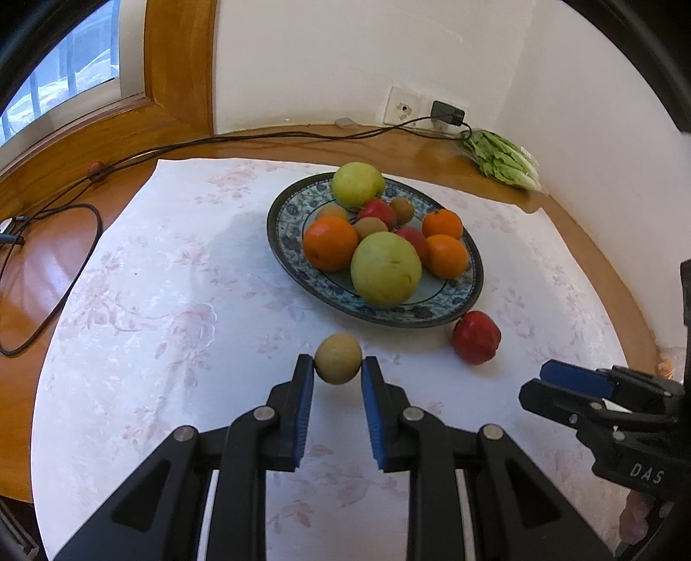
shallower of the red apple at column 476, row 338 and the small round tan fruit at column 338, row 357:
The small round tan fruit.
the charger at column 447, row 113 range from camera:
42.6cm.
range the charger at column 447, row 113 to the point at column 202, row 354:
59.4cm.
